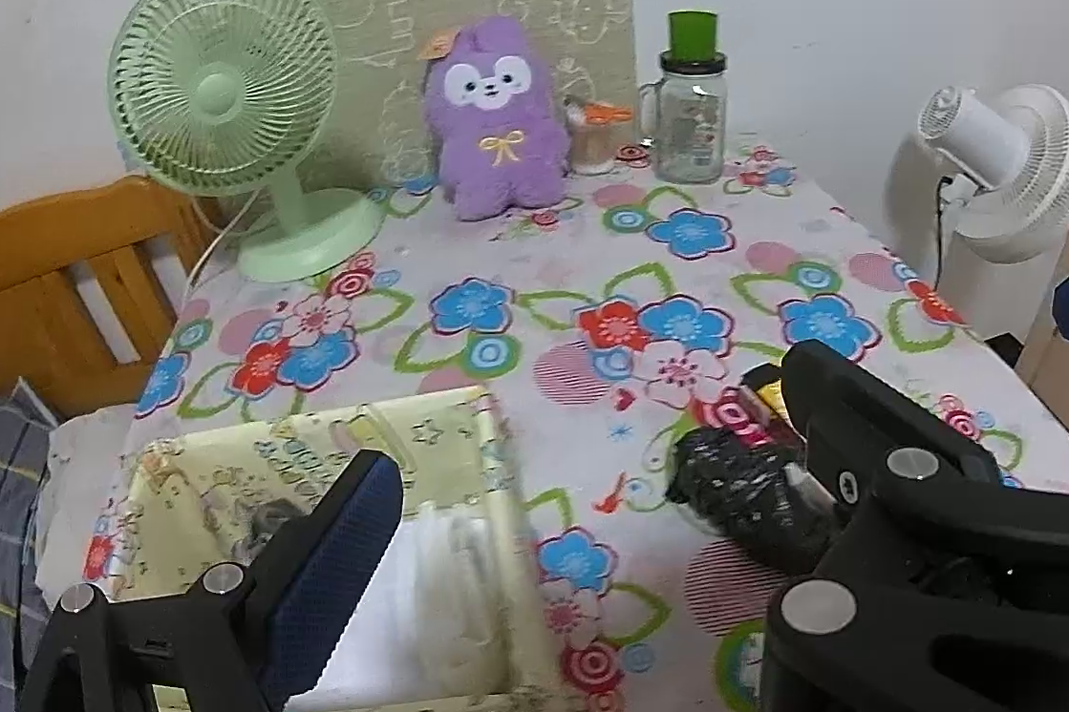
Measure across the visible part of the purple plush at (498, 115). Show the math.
Actual size ≈ 12.9 cm
Endpoints: (432, 130), (552, 104)
Apparent size = √((552 - 432)² + (130 - 104)²) = 123 px
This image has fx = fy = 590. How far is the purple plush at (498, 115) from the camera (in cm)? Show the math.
Depth = focal length · actual size / apparent size = 590 · 12.9 / 123 = 61.9 cm
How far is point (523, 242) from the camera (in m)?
0.56
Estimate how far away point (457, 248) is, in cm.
55.3
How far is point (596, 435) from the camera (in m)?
0.37
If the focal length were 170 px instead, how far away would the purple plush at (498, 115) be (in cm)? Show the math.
Depth = focal length · actual size / apparent size = 170 · 12.9 / 123 = 17.8 cm
